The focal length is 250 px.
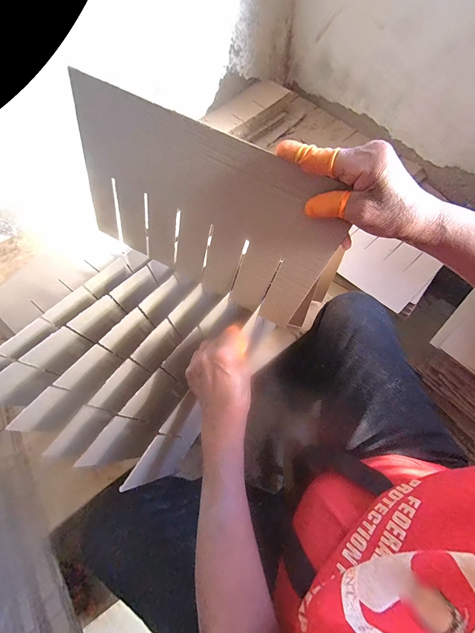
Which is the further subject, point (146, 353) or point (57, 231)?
point (57, 231)

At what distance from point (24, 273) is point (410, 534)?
0.853 m

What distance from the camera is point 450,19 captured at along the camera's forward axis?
0.568 m

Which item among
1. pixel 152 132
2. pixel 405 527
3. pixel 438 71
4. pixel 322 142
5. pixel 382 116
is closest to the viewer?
pixel 405 527

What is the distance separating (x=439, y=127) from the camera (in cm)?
69.4

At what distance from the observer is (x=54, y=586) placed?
1.313 ft

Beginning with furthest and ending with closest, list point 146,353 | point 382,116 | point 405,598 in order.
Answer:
point 382,116
point 146,353
point 405,598

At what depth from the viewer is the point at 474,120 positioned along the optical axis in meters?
0.635

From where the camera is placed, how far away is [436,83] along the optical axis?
25.68 inches

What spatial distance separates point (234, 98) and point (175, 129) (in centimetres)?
83.0

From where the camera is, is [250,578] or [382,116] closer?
[250,578]

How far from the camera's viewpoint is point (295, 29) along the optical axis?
2.602ft

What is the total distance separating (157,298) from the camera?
0.406 m

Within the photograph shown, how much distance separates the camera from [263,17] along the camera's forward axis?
2.426 ft

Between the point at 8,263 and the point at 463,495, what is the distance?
3.323 feet

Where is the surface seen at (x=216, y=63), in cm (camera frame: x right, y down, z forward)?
(-6.4, -76.2, 76.0)

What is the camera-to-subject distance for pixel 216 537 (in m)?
0.250

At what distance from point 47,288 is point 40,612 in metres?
0.583

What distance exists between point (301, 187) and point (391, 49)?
0.777 metres

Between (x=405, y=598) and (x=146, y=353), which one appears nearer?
(x=405, y=598)

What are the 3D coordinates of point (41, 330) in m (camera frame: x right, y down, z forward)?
(-0.310, 0.022, 0.399)

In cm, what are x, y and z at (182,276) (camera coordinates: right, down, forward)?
(-8.9, -6.5, 40.7)
